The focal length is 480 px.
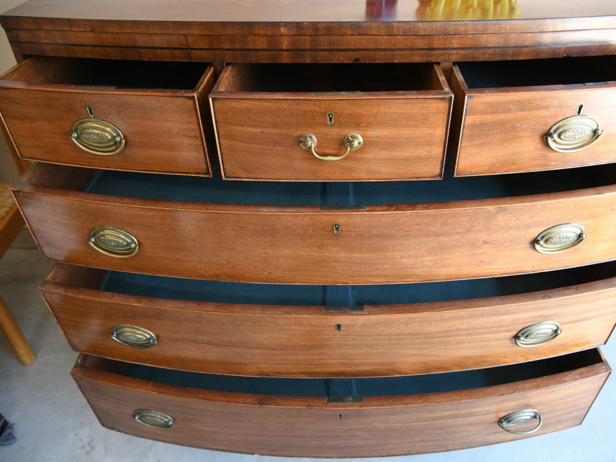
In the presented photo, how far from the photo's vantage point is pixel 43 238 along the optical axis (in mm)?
857

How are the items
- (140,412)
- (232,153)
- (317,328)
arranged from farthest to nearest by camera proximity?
1. (140,412)
2. (317,328)
3. (232,153)

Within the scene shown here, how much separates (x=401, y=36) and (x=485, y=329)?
0.53m

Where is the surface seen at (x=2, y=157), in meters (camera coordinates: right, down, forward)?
(-1.02, -0.25, 1.67)

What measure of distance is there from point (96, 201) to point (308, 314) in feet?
1.26

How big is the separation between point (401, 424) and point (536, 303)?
0.37 metres

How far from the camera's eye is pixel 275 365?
0.93 meters

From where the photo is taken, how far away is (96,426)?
1.28 metres

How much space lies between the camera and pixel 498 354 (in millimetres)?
917

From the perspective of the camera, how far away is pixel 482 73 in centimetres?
92

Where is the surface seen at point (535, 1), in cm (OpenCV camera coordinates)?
(37, -37, 76)

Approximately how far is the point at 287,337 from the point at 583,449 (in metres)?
0.85

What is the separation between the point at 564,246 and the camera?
0.80 metres

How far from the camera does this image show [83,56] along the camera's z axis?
2.45 ft

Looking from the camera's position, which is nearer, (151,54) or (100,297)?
(151,54)

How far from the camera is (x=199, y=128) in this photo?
26.7 inches

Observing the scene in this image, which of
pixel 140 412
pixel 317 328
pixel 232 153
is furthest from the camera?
pixel 140 412

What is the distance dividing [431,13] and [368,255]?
1.24ft

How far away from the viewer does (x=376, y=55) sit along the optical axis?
0.70 metres

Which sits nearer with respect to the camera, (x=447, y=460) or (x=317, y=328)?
(x=317, y=328)

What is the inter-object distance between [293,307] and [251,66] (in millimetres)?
422

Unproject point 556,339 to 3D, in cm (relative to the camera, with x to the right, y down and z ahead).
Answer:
(48, 21, 92)

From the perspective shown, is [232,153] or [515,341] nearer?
[232,153]
